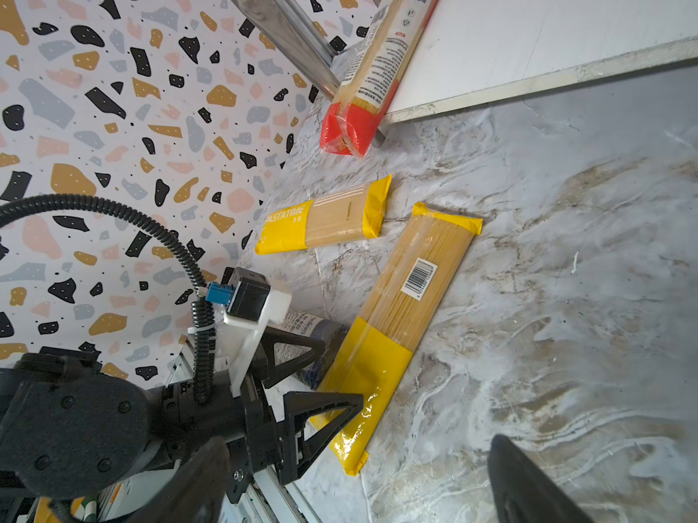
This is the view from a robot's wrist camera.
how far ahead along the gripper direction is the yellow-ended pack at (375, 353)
About 191 mm.
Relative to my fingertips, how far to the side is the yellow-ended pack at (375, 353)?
Right by 22 mm.
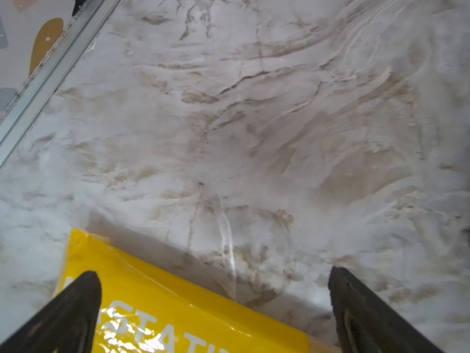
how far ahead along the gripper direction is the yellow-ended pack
About 24 mm.
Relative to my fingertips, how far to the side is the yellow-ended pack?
Left by 32 mm.
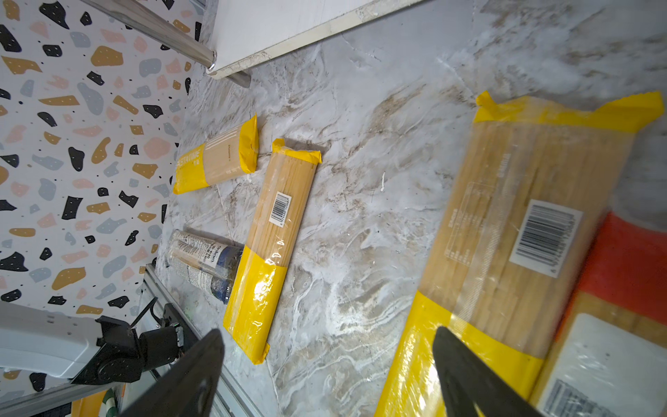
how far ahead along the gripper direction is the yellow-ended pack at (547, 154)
About 81 mm.
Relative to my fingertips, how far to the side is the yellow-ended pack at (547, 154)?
Right by 139 mm.
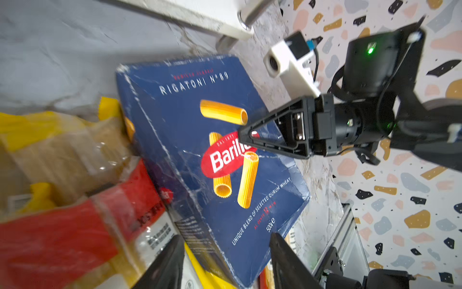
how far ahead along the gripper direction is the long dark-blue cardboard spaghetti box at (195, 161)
About 57 mm.
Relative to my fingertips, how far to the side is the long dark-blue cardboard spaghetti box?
Left by 26 mm.
